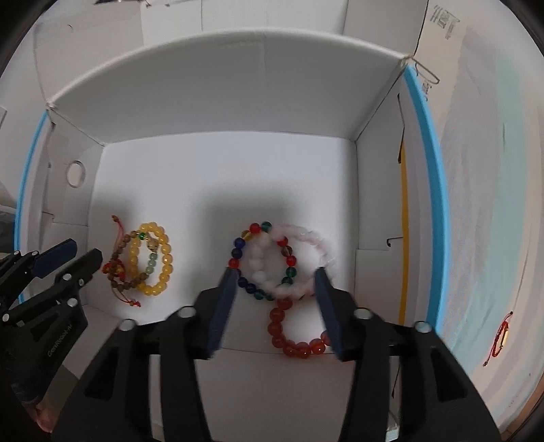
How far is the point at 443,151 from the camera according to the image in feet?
0.673

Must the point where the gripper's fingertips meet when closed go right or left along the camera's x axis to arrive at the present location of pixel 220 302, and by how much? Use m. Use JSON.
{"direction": "left", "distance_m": 0.027}

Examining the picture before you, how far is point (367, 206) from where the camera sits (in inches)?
6.78

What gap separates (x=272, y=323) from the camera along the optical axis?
176 mm

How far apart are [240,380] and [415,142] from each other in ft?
0.665

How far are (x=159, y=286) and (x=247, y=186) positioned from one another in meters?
0.134

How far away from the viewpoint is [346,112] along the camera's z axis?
0.158 metres

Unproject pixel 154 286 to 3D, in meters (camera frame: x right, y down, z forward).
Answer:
(-0.126, 0.065, 0.179)

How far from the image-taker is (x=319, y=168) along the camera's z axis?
0.197 metres

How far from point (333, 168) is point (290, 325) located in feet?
0.512

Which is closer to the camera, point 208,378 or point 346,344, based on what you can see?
point 346,344

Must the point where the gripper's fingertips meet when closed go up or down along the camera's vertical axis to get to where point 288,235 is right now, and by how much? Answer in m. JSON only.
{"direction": "up", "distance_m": 0.025}

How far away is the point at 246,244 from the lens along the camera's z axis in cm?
18.5

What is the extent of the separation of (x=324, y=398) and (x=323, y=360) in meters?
0.056

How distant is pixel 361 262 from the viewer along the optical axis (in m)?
0.175

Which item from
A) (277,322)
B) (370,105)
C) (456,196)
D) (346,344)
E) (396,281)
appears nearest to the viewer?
(346,344)

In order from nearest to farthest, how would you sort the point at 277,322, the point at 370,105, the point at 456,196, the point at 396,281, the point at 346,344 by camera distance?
the point at 346,344 < the point at 396,281 < the point at 370,105 < the point at 277,322 < the point at 456,196

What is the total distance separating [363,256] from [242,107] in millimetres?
169

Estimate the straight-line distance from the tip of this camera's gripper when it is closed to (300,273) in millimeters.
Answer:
58

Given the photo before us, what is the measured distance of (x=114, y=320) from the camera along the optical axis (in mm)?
173

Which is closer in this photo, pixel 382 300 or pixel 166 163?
pixel 382 300

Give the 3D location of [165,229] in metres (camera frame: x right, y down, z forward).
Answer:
(-0.113, 0.007, 0.188)

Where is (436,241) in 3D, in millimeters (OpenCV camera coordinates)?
(74, 9, 78)

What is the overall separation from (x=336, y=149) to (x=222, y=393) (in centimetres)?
23.9

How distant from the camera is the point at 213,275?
0.603 ft

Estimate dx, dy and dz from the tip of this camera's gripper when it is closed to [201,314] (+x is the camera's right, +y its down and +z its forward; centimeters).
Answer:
(-3.3, 0.2, -5.2)
